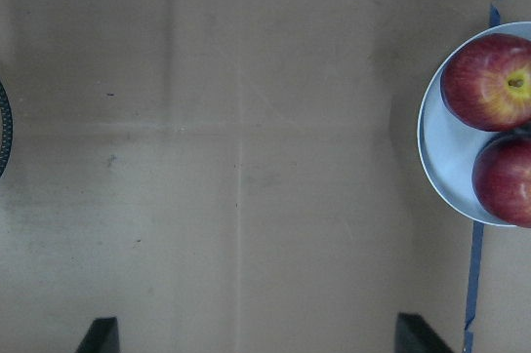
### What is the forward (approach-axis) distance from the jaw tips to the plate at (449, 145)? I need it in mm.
263 mm.

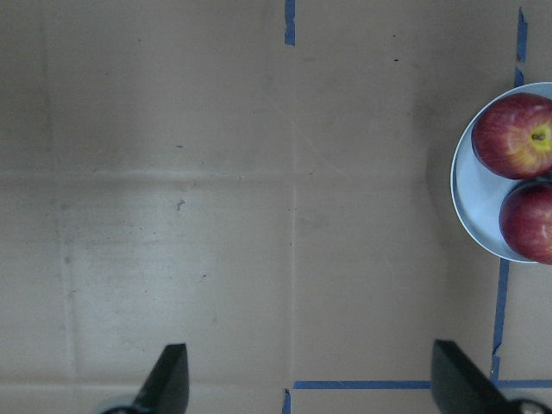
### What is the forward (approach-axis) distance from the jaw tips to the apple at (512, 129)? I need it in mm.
199 mm.

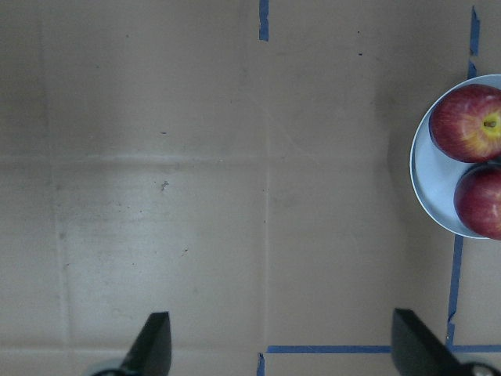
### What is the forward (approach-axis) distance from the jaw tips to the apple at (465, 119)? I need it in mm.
198 mm.

